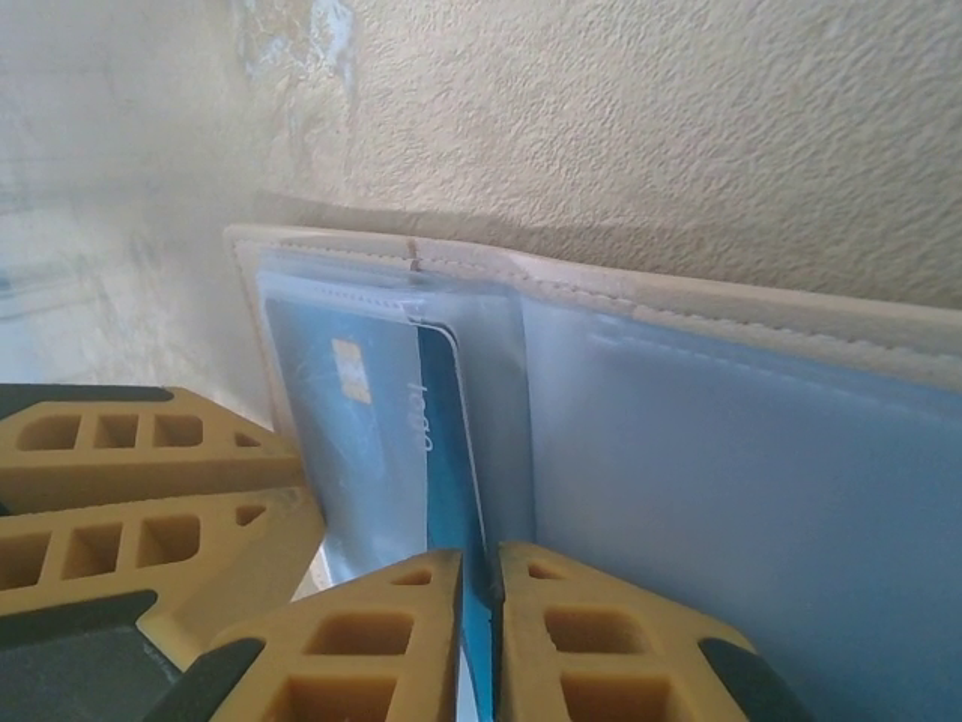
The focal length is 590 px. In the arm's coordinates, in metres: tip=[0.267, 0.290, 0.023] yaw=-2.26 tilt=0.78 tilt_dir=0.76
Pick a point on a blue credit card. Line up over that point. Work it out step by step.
Blue credit card: pixel (372, 384)
Where the gripper would land: (495, 561)
Error right in the image ≈ -0.031 m
Error up in the image ≈ 0.022 m
Image right, in the arm's axes = (cos(yaw), sin(yaw)) = (cos(-2.26), sin(-2.26)) = (-0.636, -0.772)
Image up, in the arm's axes = (-sin(yaw), cos(yaw)) = (0.772, -0.636)
Move = error right * image right + error up * image up = -0.031 * (-0.636, -0.772) + 0.022 * (0.772, -0.636) = (0.037, 0.010) m
New position = tip + move = (0.267, 0.290) + (0.037, 0.010) = (0.304, 0.300) m
Length of the move = sqrt(0.037^2 + 0.010^2) = 0.038 m
Lined up to begin with (within 0.02 m)? 0.038 >= 0.02, so no
